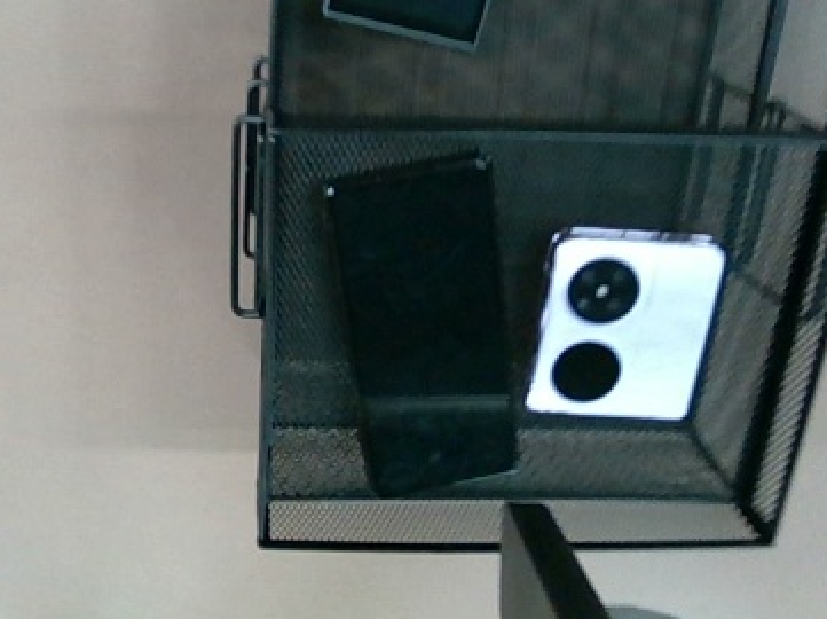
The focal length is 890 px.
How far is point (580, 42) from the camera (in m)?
0.487
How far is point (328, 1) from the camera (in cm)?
39.6
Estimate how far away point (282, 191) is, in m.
0.370
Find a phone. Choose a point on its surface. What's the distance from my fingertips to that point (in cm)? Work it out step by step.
Where the fingertips would meet: at (249, 523), depth ≈ 16.4 cm
Phone: at (631, 306), depth ≈ 38.3 cm
Ahead = object depth - fingertip depth = 38.3 - 16.4 = 21.9 cm
Right of the fingertips ≈ 15.1 cm
Down from the fingertips ≈ -1.4 cm
Distance = √(ahead² + right² + down²) = √(21.9² + 15.1² + (-1.4)²) = 26.6 cm
